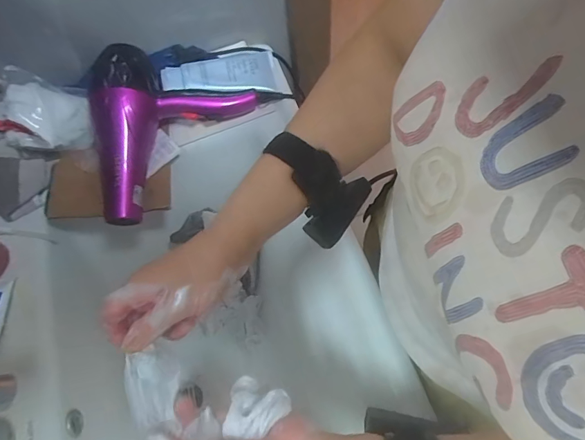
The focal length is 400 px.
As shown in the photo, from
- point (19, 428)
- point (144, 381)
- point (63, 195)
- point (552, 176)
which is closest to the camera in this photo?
point (552, 176)

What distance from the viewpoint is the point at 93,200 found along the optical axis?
0.547 metres

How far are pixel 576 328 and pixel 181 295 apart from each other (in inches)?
9.80

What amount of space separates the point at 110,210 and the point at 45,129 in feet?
0.525

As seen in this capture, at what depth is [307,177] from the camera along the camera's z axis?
32.9 cm

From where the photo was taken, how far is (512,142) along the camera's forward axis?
151mm

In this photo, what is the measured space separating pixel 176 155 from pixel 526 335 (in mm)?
510

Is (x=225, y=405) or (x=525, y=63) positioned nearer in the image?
(x=525, y=63)

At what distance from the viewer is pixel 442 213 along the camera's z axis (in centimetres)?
18.0

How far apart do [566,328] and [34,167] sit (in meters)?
0.623

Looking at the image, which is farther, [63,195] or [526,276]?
[63,195]

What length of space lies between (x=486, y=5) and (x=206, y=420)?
0.333 metres

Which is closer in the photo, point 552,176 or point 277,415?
point 552,176

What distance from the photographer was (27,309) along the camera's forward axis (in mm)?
506

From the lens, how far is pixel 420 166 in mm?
188

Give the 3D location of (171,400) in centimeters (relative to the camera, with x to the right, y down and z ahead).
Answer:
(-10.1, 15.0, 33.5)

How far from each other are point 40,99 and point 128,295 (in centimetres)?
40.0

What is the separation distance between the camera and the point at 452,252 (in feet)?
0.580

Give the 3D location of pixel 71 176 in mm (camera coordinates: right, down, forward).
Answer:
(-302, -59, 558)

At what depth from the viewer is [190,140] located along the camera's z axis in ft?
1.922

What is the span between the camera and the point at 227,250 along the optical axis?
0.318 m

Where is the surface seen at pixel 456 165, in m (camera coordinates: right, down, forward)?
(0.069, -0.023, 0.171)

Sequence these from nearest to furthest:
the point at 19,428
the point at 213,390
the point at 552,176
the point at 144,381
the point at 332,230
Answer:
the point at 552,176
the point at 144,381
the point at 332,230
the point at 19,428
the point at 213,390
